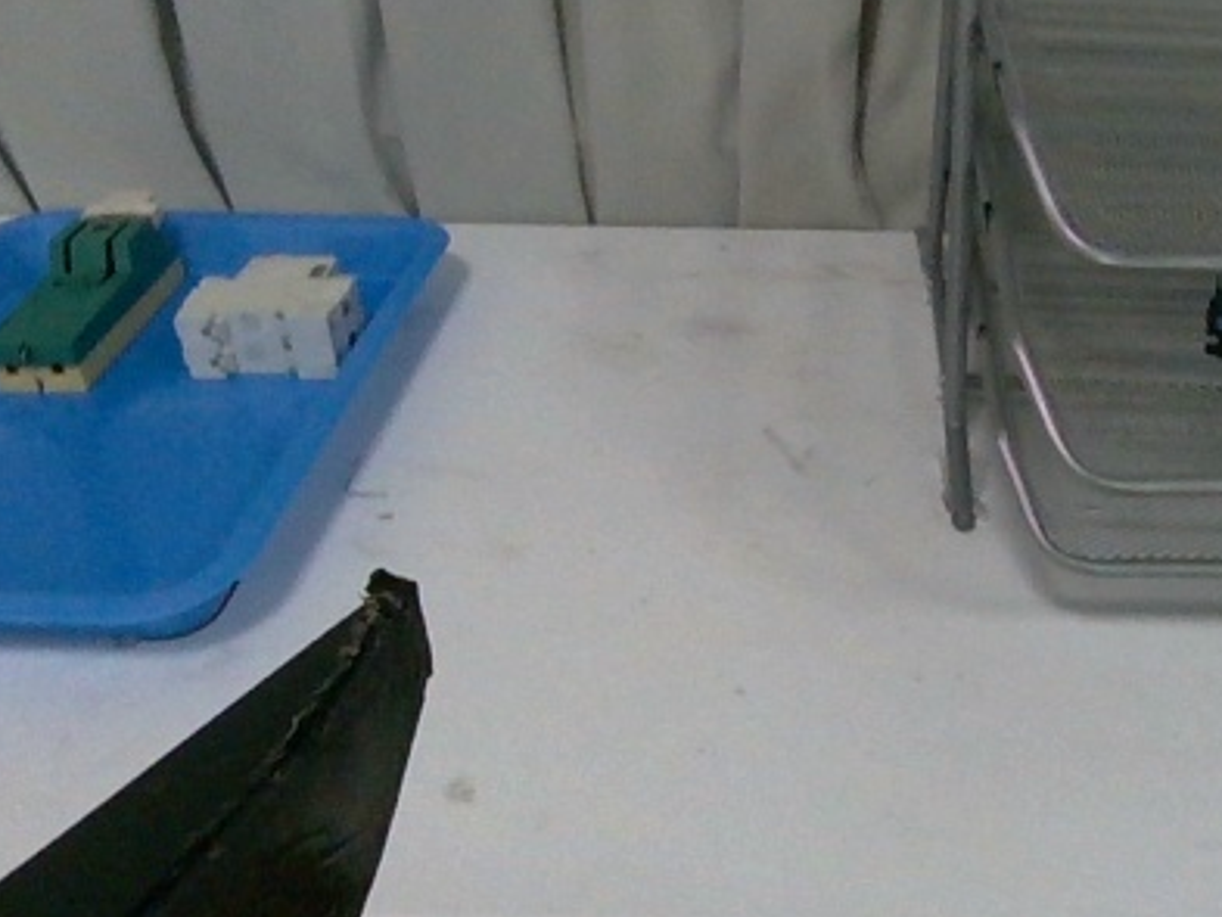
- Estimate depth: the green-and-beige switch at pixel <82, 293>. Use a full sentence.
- The estimated depth of the green-and-beige switch at pixel <82, 293> from the camera is 61.4 cm.
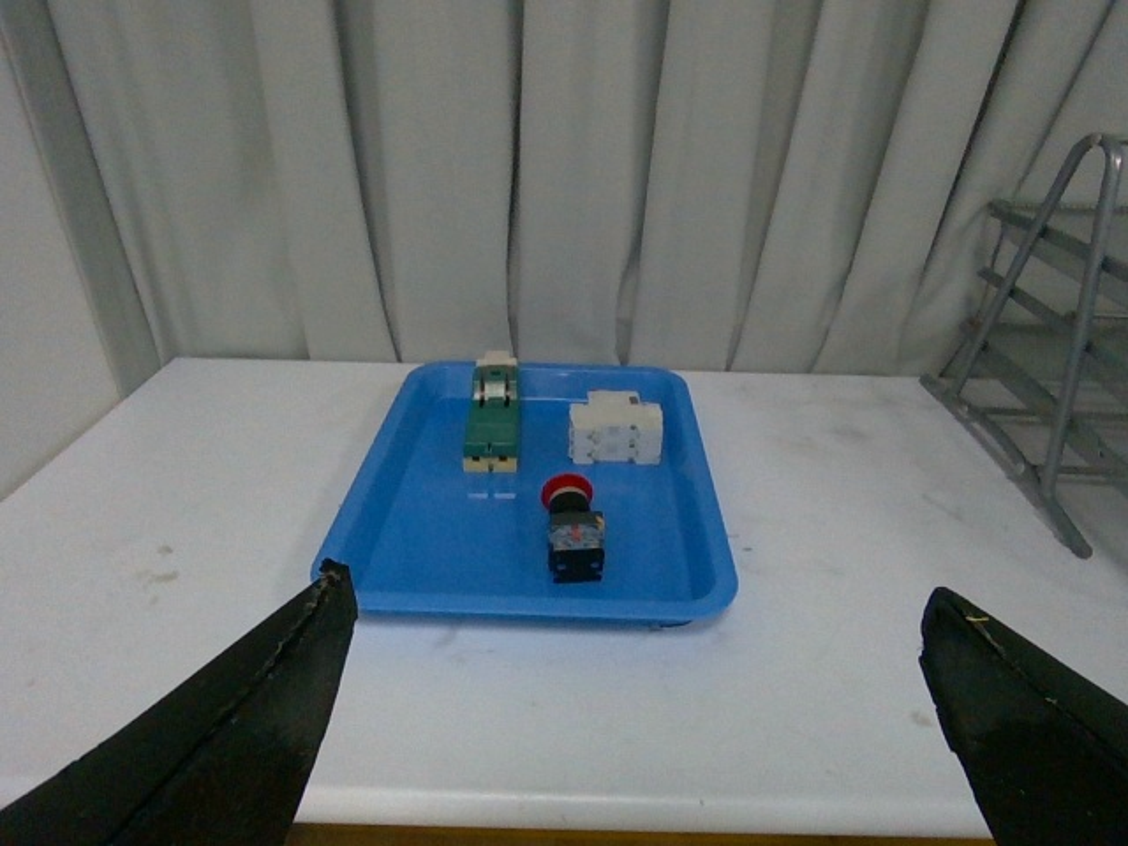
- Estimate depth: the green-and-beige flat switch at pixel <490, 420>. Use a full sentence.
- The estimated depth of the green-and-beige flat switch at pixel <490, 420> from the camera is 58.9 cm.
